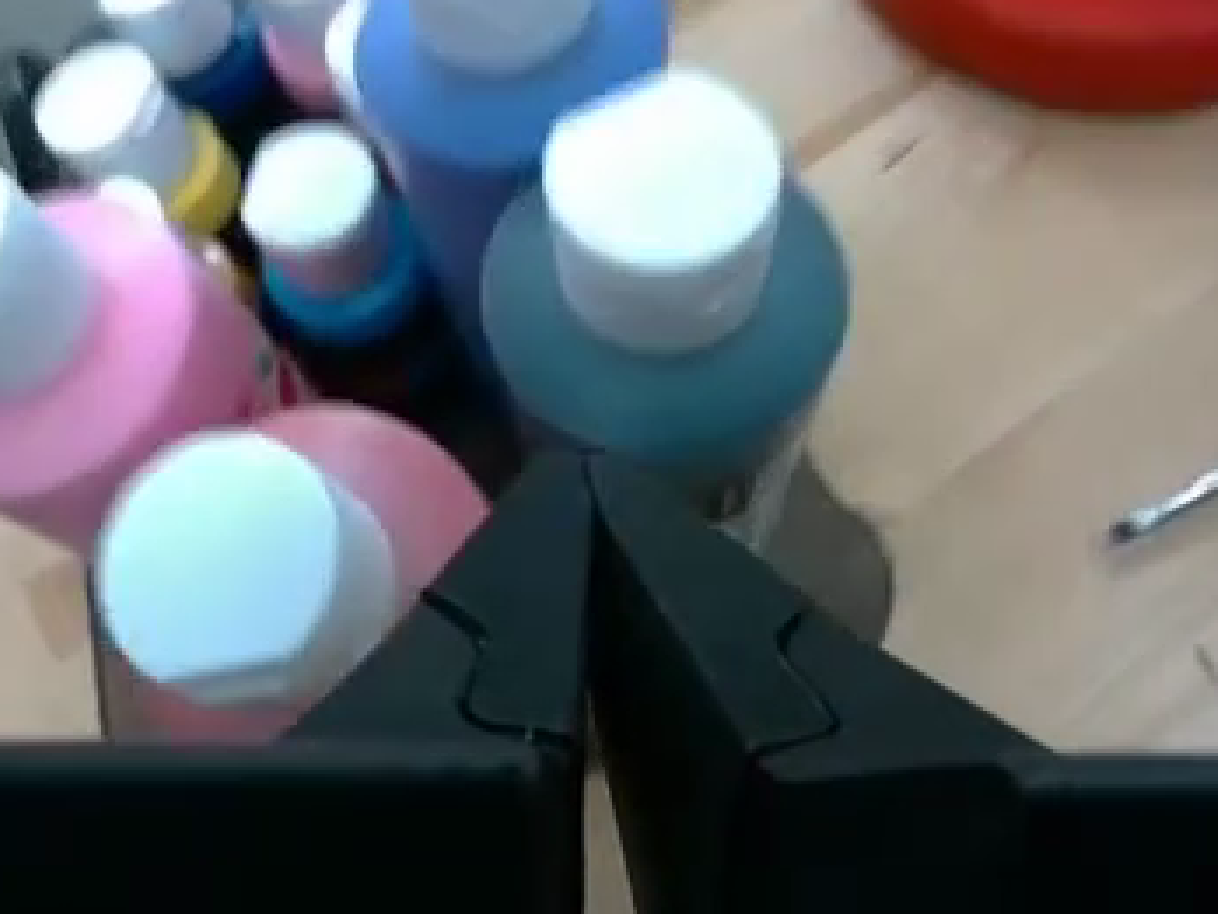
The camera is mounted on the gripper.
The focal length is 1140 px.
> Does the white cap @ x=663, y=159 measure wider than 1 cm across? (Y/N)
Y
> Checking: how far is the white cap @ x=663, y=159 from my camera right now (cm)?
Close to 13.0 cm.
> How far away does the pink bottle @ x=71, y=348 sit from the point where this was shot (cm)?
Close to 15.7 cm.
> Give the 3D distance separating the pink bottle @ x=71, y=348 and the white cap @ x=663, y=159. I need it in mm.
I'd say 85 mm.
